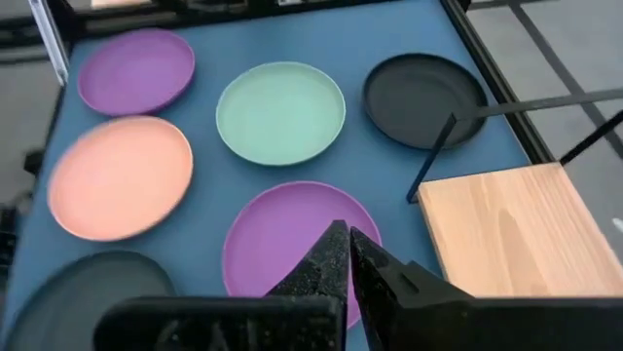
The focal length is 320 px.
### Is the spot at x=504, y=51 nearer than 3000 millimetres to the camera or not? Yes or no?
Yes.

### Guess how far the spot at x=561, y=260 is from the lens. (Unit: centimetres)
I'd estimate 35.1 centimetres.

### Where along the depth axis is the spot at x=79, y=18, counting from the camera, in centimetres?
58.8 centimetres or so.

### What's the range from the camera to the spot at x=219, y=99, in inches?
I'd estimate 19.2 inches.

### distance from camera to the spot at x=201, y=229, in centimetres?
The depth is 42.0 centimetres.

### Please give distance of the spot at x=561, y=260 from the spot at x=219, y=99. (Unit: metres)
The distance is about 0.494 metres.

